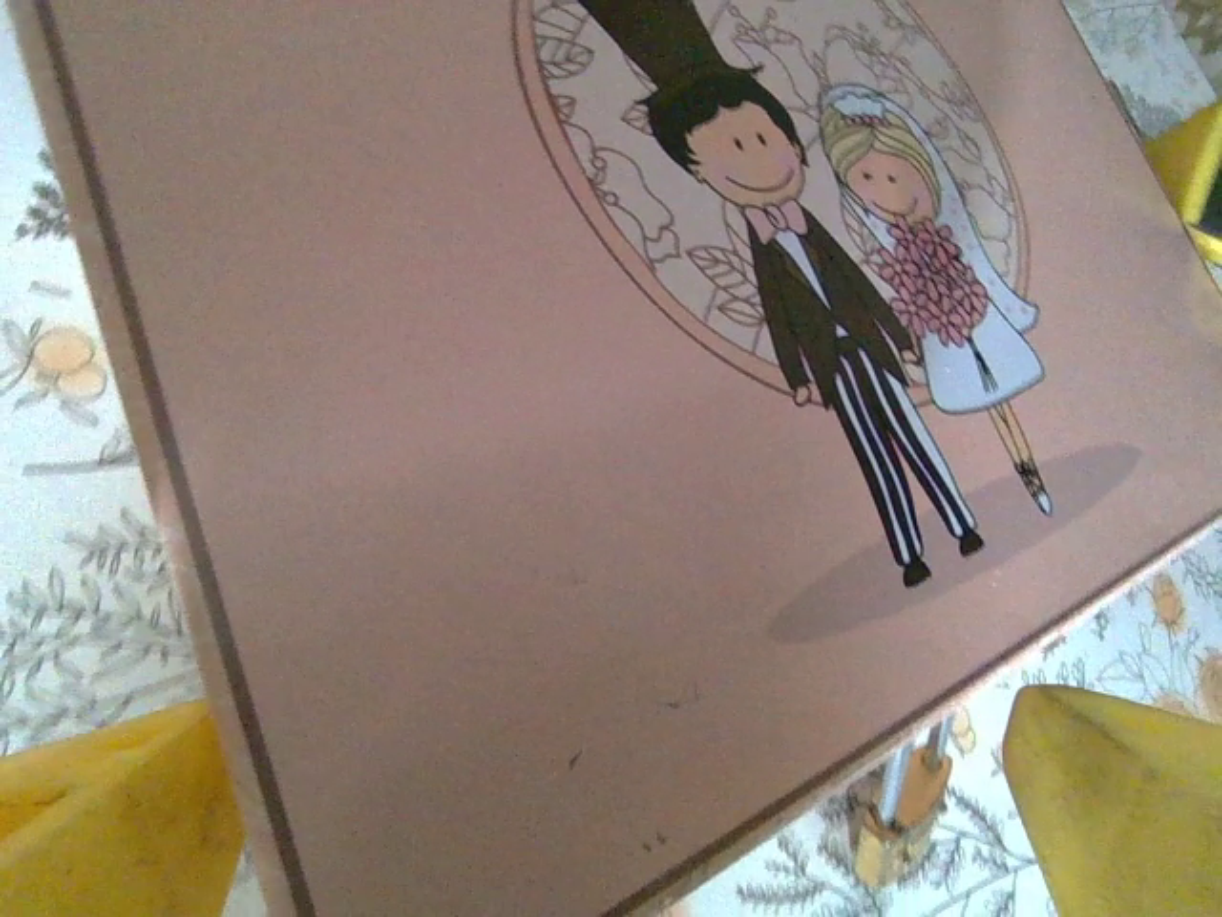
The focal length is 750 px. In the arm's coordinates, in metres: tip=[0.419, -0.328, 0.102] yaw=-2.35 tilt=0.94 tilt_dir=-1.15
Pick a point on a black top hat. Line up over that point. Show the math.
Black top hat: pixel (663, 37)
Where the gripper would land: (631, 732)
Error right in the image ~ 0.002 m
Error up in the image ~ 0.112 m
Image right, in the arm's axes = (cos(yaw), sin(yaw)) = (cos(-2.35), sin(-2.35)) = (-0.703, -0.711)
Image up, in the arm's axes = (-sin(yaw), cos(yaw)) = (0.711, -0.703)
Move = error right * image right + error up * image up = 0.002 * (-0.703, -0.711) + 0.112 * (0.711, -0.703) = (0.078, -0.080) m
New position = tip + move = (0.419, -0.328) + (0.078, -0.080) = (0.497, -0.408) m
Distance to move = sqrt(0.078**2 + (-0.080)**2) = 0.112 m
Lined up already (within 0.02 m)? 0.112 >= 0.02, so no
